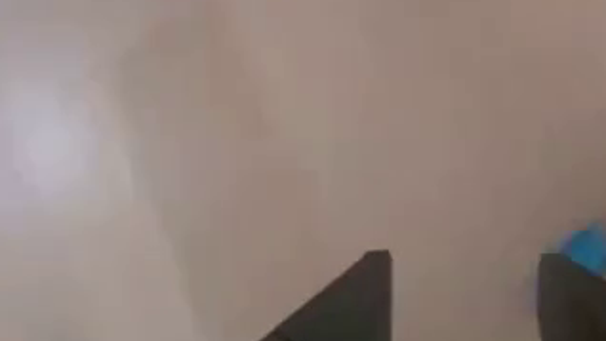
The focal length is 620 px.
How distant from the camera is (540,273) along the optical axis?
0.11 metres

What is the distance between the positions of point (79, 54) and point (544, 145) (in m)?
0.15

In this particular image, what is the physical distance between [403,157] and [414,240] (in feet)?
0.06

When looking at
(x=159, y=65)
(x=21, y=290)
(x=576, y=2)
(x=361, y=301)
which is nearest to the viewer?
(x=361, y=301)

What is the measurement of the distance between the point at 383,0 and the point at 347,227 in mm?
54

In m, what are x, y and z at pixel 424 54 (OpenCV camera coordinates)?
(0.028, -0.026, 0.139)

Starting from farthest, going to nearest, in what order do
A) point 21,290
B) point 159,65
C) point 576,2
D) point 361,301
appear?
point 21,290
point 159,65
point 576,2
point 361,301

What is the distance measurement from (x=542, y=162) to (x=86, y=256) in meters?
0.14

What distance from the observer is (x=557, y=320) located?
0.10m

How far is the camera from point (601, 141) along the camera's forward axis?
0.382 ft

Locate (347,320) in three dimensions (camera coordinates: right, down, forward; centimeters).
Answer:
(0.5, 1.8, 7.4)

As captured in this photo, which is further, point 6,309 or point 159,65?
point 6,309

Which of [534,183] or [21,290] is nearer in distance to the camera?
[534,183]

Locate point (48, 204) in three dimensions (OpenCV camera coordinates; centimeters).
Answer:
(-7.9, 1.1, 21.5)

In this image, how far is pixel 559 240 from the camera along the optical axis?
12.2 cm

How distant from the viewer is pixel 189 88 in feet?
0.59

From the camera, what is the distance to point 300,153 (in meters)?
0.16

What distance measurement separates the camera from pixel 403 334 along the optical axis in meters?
0.14

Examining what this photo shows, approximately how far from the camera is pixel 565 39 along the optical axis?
0.12 meters

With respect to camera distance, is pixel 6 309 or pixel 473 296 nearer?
pixel 473 296

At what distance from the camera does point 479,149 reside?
131 mm

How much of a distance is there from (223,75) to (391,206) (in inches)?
2.37

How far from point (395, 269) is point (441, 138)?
3.3 cm
